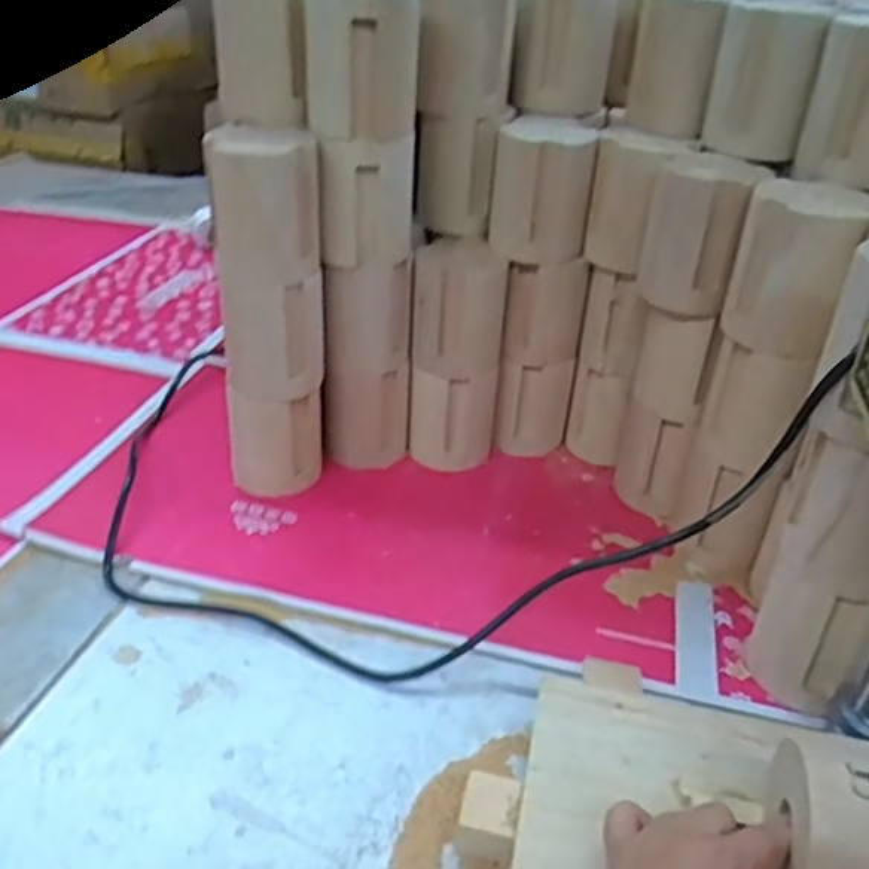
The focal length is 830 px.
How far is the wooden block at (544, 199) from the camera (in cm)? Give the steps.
Edges: (552, 117), (528, 265)
Actual span ≈ 12.3 cm
Span in the image = sqrt((552 - 528)^2 + (265 - 117)^2) = 150 px
Depth = focal length * actual span / span in the image = 830 * 12.3 / 150 = 68.1 cm
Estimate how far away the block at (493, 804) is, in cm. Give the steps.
Edges: (497, 775), (484, 832)
Actual span ≈ 3.2 cm
Span in the image = sqrt((497 - 484)^2 + (832 - 775)^2) = 58 px
Depth = focal length * actual span / span in the image = 830 * 3.2 / 58 = 45.8 cm
